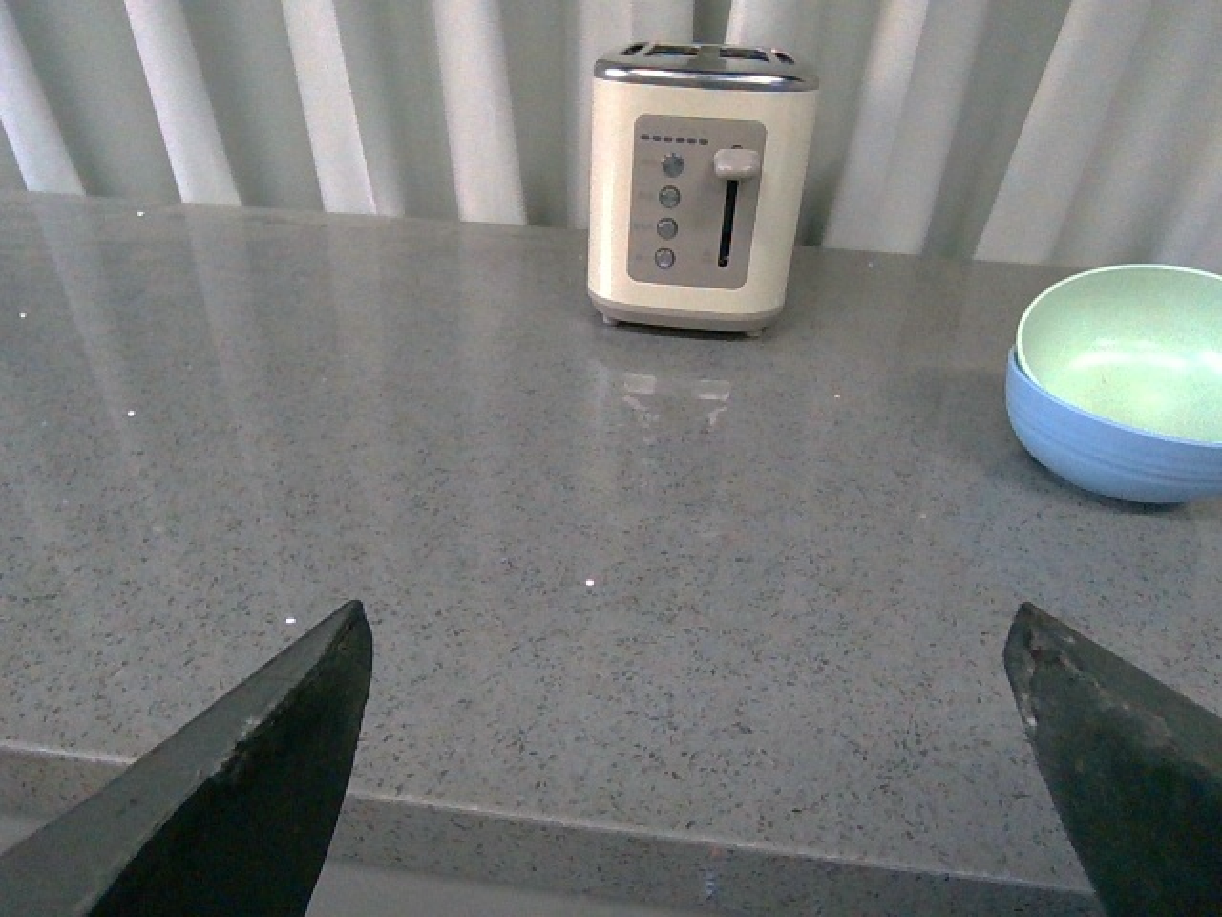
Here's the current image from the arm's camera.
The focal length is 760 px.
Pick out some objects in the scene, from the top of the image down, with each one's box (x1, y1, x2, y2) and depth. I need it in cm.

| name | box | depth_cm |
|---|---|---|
| white curtain | [0, 0, 1222, 271] | 70.3 |
| cream toaster | [588, 42, 817, 334] | 49.6 |
| light green bowl | [1016, 266, 1222, 443] | 44.9 |
| blue bowl | [1006, 350, 1222, 504] | 37.0 |

